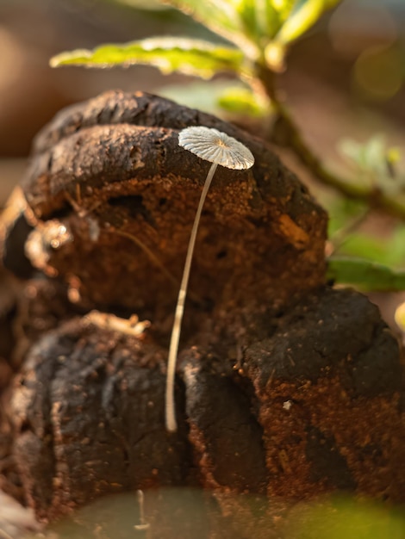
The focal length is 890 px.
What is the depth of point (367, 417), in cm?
18.0
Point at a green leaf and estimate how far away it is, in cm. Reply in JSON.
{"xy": [160, 56], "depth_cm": 21.6}
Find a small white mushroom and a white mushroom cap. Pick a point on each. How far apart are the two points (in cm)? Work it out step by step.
Small white mushroom: pixel (222, 157), depth: about 16.7 cm
White mushroom cap: pixel (215, 147), depth: about 16.9 cm
Offset across the image: about 0.2 cm
Depth offset = 16.9 - 16.7 = 0.2 cm
Total distance = sqrt(offset across the image^2 + depth offset^2) = sqrt(0.2^2 + 0.2^2) = 0.3 cm
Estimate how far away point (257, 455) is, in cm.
17.8
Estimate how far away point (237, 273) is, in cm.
19.8
